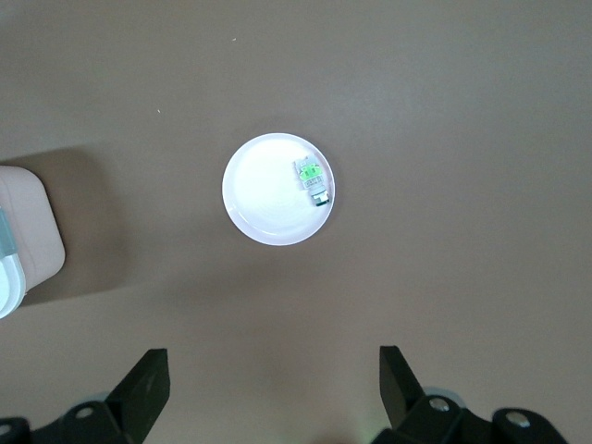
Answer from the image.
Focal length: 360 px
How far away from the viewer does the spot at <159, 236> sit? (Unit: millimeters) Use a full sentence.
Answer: The spot at <159, 236> lies at roughly 623 mm from the camera.
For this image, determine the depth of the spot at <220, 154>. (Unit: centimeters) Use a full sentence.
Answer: The z-distance from the camera to the spot at <220, 154> is 59.4 cm.
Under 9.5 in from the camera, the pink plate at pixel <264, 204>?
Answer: No.
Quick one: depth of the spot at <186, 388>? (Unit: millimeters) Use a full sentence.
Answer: The camera sees the spot at <186, 388> at a depth of 678 mm.
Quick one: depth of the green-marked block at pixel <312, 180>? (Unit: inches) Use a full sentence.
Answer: Along the camera's viewing axis, the green-marked block at pixel <312, 180> is 22.4 in out.
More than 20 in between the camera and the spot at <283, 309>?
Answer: Yes.
